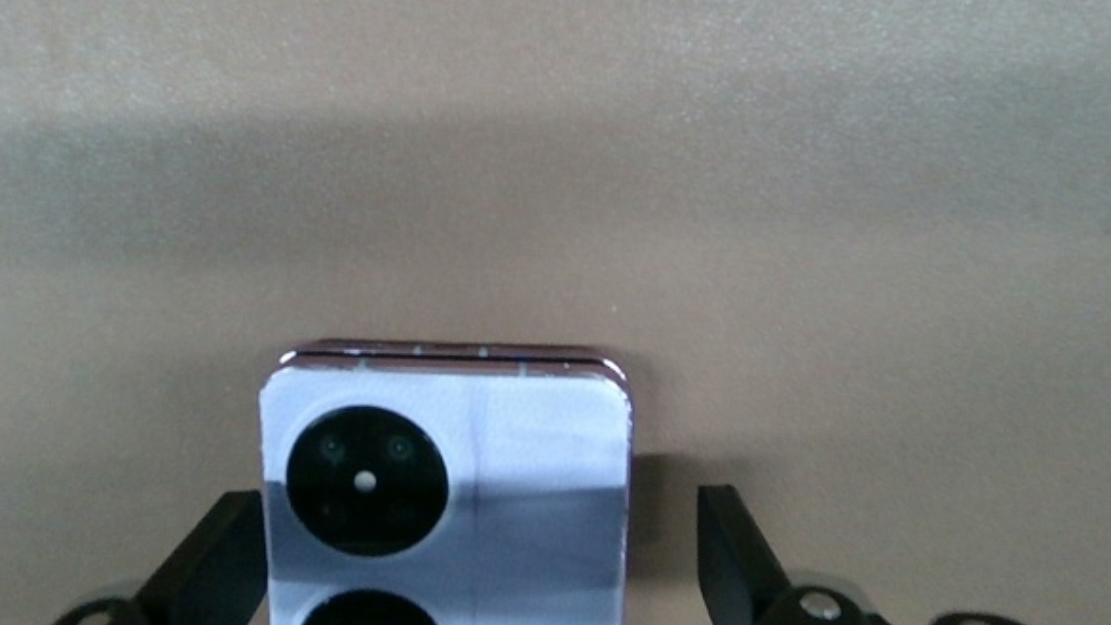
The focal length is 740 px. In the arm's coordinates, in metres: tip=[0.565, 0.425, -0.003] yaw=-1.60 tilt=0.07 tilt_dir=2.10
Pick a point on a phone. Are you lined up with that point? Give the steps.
Phone: at (447, 506)
Spot straight below the gripper: (482, 500)
Gap right in the image: about -0.004 m
Gap up in the image: about 0.009 m
Image right, in the arm's axes = (cos(yaw), sin(yaw)) = (cos(-1.60), sin(-1.60)) = (-0.029, -1.000)
Image up, in the arm's axes = (-sin(yaw), cos(yaw)) = (1.000, -0.029)
Move = gap right * image right + gap up * image up = -0.004 * (-0.029, -1.000) + 0.009 * (1.000, -0.029) = (0.009, 0.004) m
Goal = tip + move = (0.565, 0.425) + (0.009, 0.004) = (0.574, 0.429) m
Length of the move = sqrt(0.009^2 + 0.004^2) = 0.010 m
Lined up (within 0.02 m)? 0.010 < 0.02, so yes
